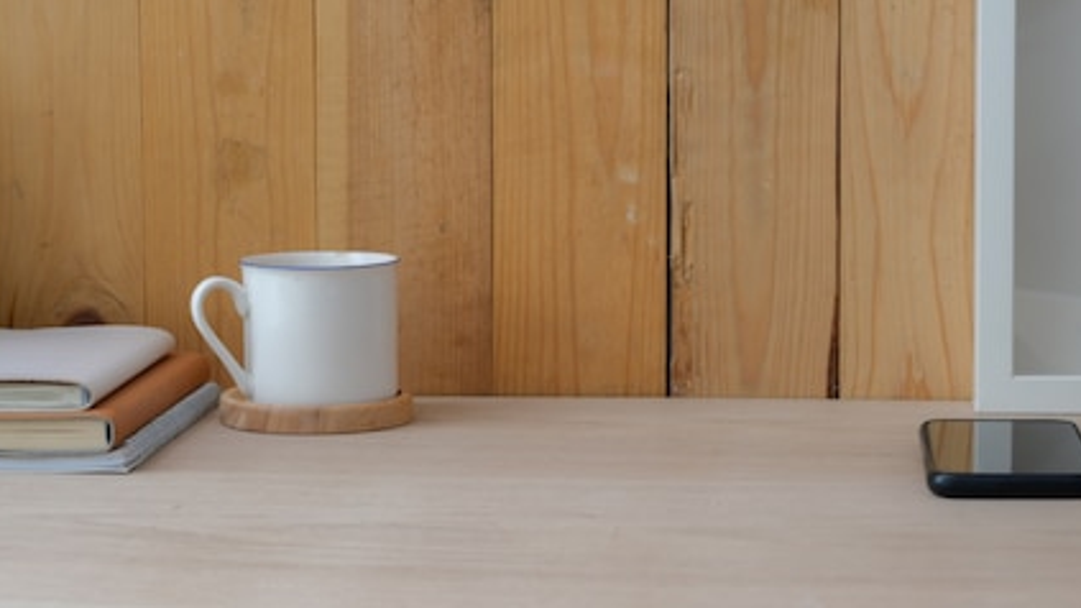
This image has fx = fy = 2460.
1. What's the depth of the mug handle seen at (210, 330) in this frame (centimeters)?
approximately 131.4 centimeters
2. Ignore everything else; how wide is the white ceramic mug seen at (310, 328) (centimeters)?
approximately 7.9 centimeters
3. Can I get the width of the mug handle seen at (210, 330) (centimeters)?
approximately 2.7 centimeters
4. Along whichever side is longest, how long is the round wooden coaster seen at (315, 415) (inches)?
approximately 3.9 inches
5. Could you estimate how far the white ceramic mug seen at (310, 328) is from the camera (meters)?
approximately 1.289 meters
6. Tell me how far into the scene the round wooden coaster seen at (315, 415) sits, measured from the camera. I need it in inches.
approximately 50.6 inches
